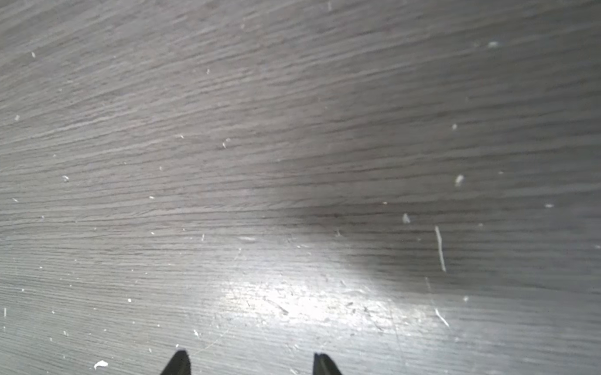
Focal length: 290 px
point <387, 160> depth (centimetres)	11.9
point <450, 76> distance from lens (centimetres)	11.1
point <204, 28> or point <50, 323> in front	point <204, 28>
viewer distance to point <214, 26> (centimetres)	12.7
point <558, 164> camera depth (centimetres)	10.8
